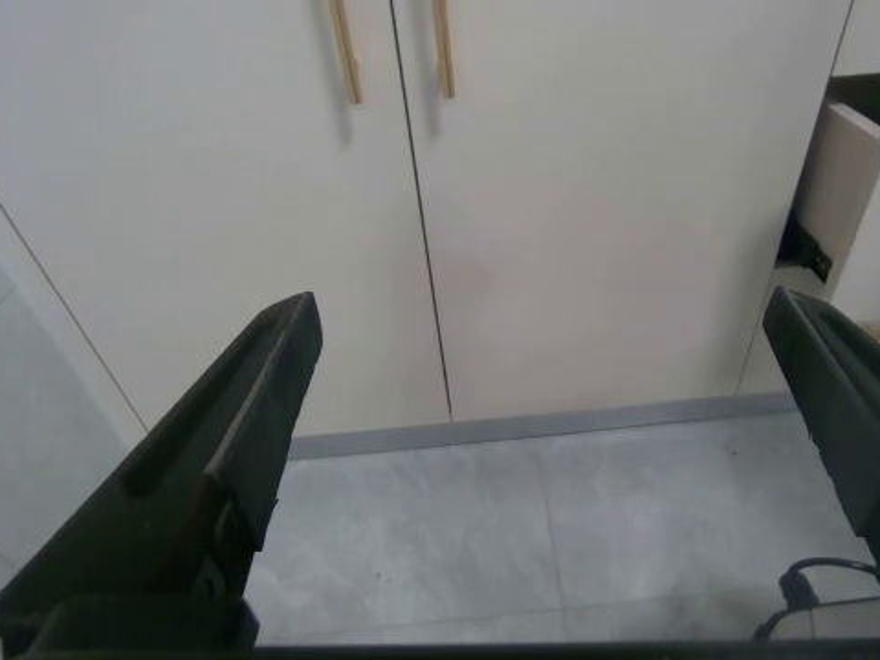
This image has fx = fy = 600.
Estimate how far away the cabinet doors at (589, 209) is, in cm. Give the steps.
Actual span ≈ 41.0 cm
Opposite edges: (428, 209), (787, 209)
Span in the image = 787 - 428 = 359 px
Distance = focal length × actual span / span in the image = 600 × 41.0 / 359 = 68.5 cm
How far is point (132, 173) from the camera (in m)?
0.566
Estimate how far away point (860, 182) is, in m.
0.585
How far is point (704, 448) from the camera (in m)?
0.940
